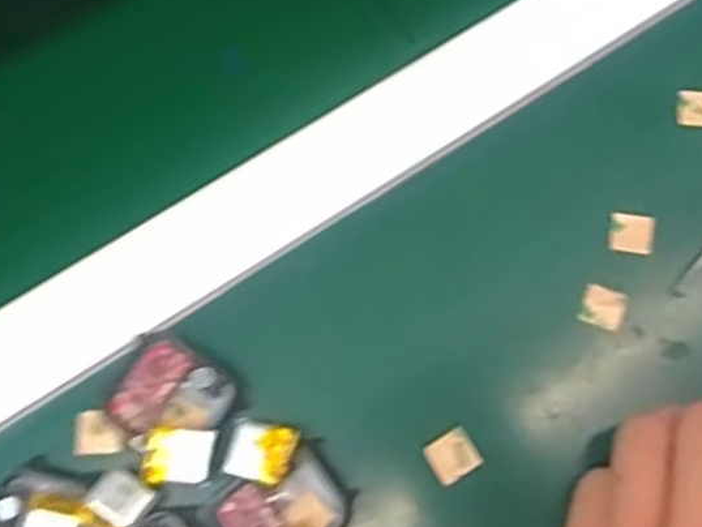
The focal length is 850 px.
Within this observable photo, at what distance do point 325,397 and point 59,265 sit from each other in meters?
0.568

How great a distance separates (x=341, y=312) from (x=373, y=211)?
7.0 cm

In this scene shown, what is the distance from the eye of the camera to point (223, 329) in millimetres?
556

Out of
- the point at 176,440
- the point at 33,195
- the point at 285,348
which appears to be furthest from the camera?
the point at 33,195

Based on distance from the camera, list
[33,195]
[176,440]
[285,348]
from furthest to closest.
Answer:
1. [33,195]
2. [285,348]
3. [176,440]

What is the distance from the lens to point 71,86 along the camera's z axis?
1.056 m

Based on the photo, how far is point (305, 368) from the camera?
0.567m

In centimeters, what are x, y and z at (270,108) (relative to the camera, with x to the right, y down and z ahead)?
(-10.2, -20.4, 111.3)

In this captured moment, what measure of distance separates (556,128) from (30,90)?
72.3 cm

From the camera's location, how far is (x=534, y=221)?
56.1 centimetres

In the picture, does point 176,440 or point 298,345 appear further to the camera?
point 298,345

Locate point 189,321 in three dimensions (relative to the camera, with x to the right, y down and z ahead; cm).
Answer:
(-9.8, 3.4, 54.7)

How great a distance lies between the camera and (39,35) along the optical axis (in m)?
1.032

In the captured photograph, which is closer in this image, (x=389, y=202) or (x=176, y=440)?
(x=176, y=440)

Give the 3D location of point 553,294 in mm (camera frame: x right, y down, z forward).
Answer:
(138, 20, 567)

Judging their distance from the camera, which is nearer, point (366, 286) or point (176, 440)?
point (176, 440)

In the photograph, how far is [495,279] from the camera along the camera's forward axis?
1.882 ft

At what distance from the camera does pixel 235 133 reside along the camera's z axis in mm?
1124

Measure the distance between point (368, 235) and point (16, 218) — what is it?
58.3 cm

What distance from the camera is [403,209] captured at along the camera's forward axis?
0.573m

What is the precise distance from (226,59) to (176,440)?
0.857 metres

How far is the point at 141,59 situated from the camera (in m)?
1.084

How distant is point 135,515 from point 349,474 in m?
0.266
